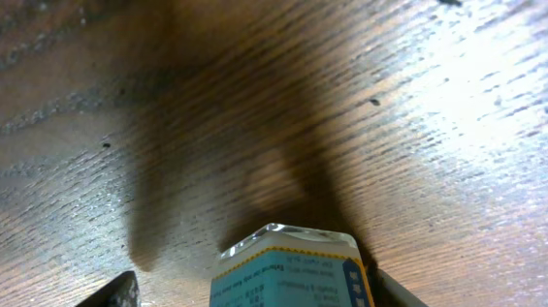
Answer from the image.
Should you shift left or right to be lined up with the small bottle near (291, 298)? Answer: right
